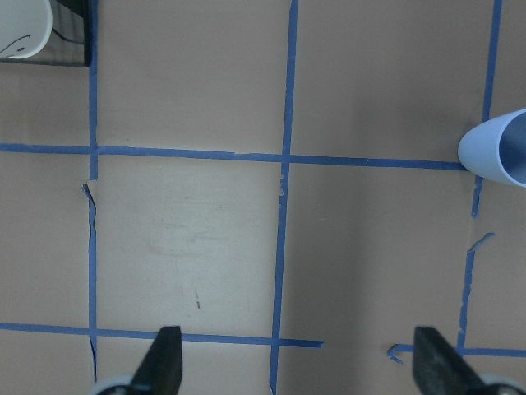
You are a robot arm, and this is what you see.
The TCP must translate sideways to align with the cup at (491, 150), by 21.2 cm right.
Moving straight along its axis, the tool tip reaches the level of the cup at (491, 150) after 23.2 cm.
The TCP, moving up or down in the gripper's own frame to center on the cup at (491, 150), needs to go 8.1 cm up.
